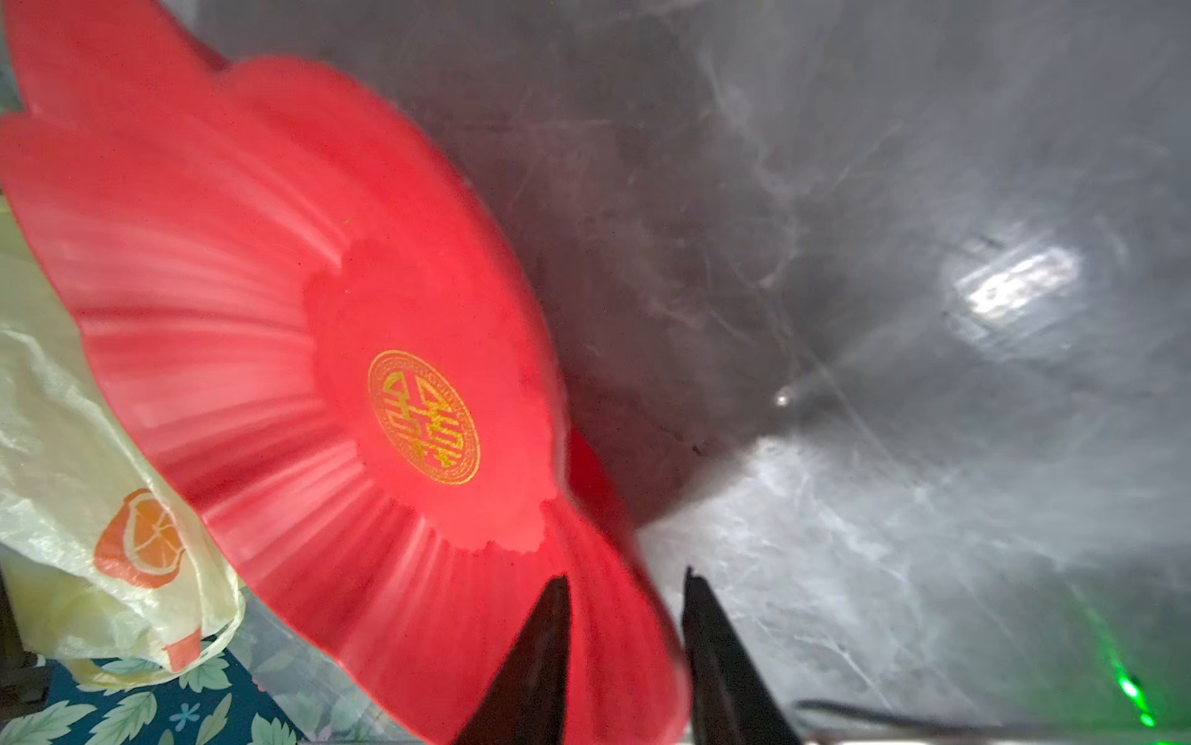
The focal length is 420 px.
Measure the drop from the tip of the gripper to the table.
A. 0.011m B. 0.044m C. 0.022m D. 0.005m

B

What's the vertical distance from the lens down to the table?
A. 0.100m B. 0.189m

A

